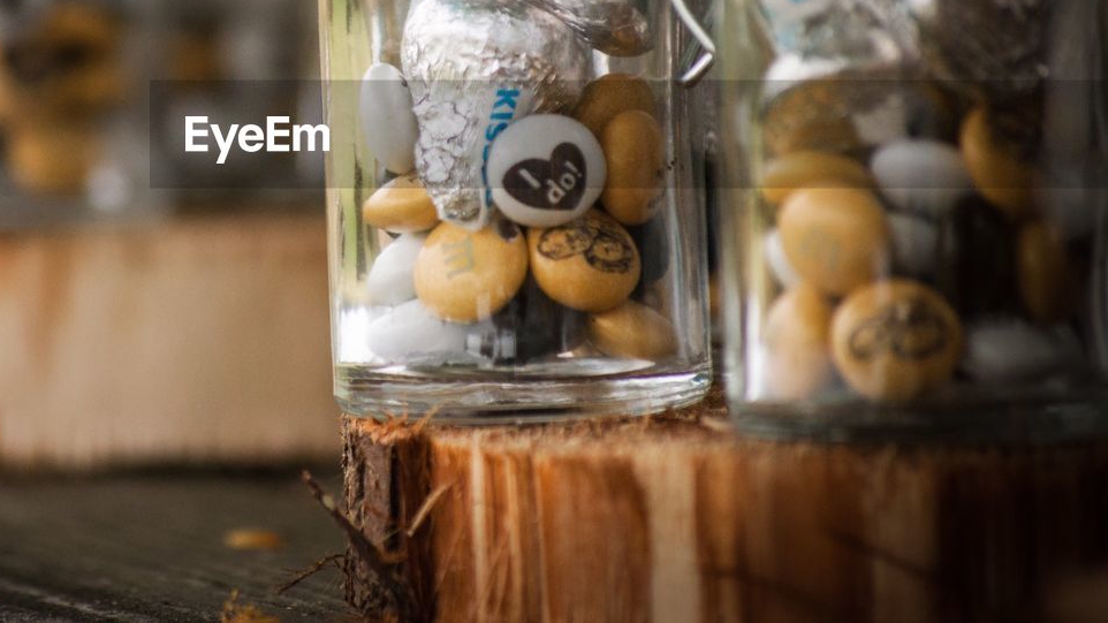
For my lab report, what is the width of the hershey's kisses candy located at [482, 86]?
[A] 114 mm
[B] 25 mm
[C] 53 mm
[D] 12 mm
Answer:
B
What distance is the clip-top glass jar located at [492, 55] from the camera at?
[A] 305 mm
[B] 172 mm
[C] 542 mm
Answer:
A
